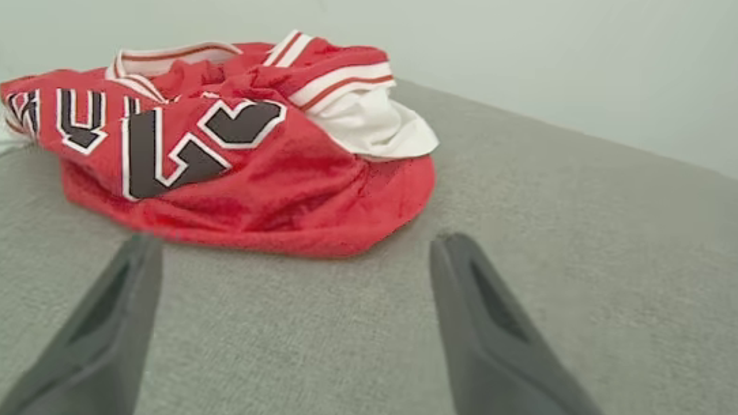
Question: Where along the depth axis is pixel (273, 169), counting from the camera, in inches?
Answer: Depth: 12.5 in.

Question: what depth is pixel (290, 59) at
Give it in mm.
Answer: It's roughly 449 mm from the lens.

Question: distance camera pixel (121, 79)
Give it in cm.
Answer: Estimated at 41.6 cm.

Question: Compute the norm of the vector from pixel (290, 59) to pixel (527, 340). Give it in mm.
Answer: About 388 mm apart.

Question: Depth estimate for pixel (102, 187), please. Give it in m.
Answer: Roughly 0.320 m.

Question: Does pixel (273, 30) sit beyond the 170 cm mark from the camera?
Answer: No

